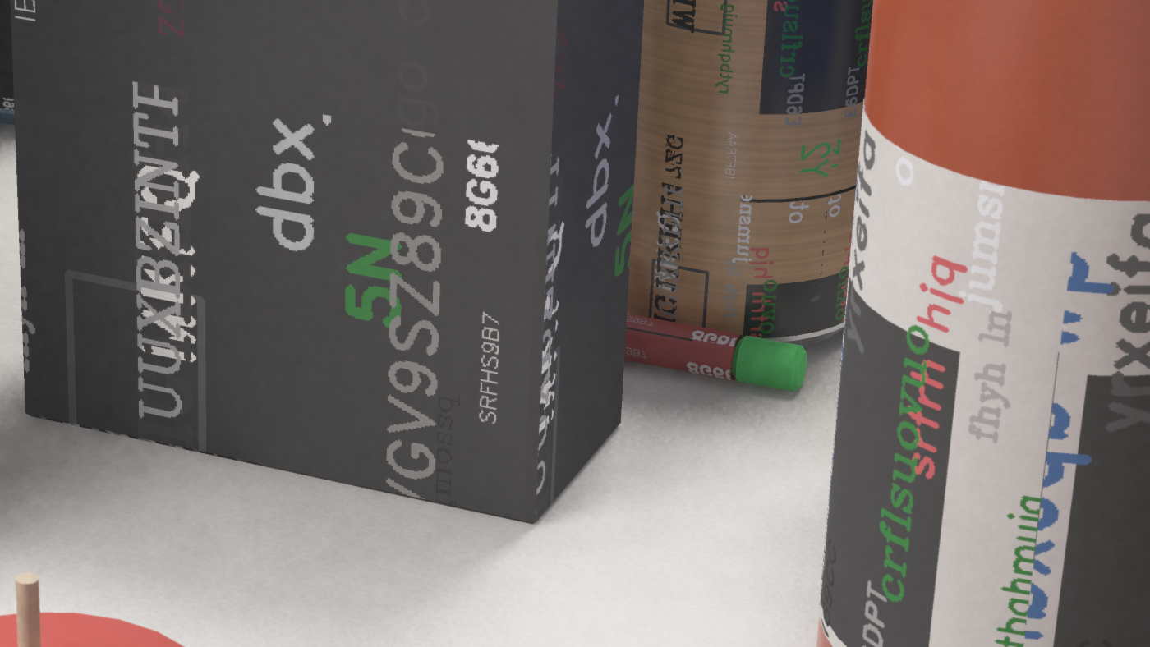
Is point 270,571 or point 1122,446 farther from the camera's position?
point 270,571

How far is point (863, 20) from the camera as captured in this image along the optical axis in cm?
52.1

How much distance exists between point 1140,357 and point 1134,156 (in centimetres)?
2.8

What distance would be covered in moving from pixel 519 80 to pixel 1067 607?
4.74 inches

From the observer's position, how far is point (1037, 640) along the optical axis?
39.2 centimetres

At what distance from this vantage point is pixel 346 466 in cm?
48.6

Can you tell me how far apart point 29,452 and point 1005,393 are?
18.7 centimetres

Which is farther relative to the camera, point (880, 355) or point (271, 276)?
point (271, 276)

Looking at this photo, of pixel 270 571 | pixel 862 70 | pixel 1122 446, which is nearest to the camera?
pixel 1122 446

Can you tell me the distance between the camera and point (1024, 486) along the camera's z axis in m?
0.383

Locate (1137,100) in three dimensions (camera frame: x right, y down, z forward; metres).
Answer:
(0.069, -0.027, 0.361)

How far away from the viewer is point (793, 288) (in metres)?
0.535

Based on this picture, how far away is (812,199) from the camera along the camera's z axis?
1.737ft

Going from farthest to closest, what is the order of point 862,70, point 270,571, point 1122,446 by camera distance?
point 862,70 > point 270,571 > point 1122,446

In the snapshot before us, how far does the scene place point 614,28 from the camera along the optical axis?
1.540ft

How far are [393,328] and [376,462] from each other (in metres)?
0.025

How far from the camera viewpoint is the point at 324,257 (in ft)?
1.550

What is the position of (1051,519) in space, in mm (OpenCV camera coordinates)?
(62, 26, 385)

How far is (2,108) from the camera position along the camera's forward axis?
631mm

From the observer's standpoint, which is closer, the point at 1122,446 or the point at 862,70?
the point at 1122,446

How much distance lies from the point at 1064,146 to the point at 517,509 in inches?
5.63

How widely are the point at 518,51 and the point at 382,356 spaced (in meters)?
0.060

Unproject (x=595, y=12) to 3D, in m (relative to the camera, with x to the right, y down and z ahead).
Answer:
(0.003, -0.049, 0.459)
